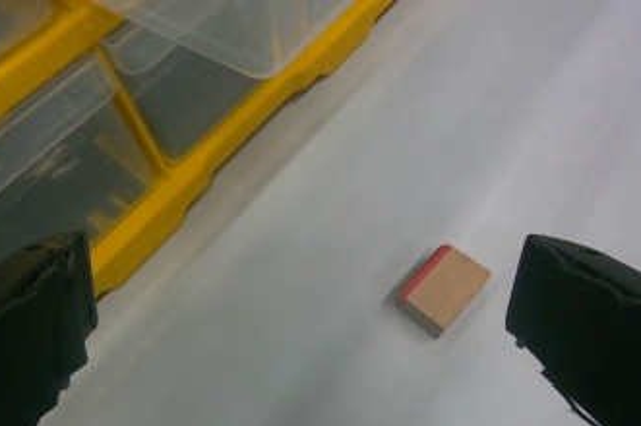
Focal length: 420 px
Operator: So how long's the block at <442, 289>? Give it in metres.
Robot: 0.037 m.
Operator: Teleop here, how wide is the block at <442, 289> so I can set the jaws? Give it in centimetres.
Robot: 2.5 cm.
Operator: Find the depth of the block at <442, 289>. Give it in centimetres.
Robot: 18.4 cm.
